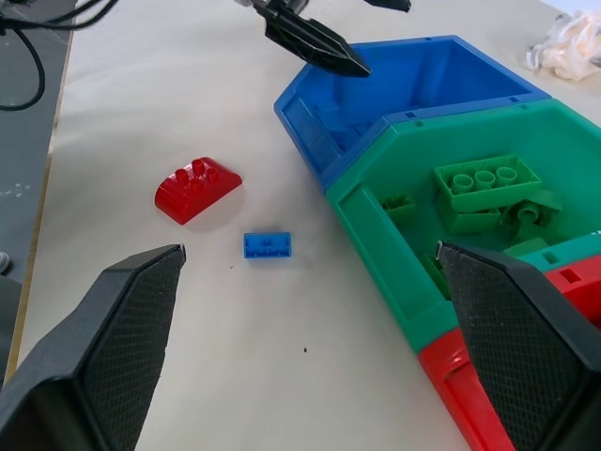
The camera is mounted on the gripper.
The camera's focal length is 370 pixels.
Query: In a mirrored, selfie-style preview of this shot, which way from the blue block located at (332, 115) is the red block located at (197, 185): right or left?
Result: Right
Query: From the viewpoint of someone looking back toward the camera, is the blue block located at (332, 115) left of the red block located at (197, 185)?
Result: Yes
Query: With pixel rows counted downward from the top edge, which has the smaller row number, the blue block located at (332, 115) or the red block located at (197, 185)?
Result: The blue block
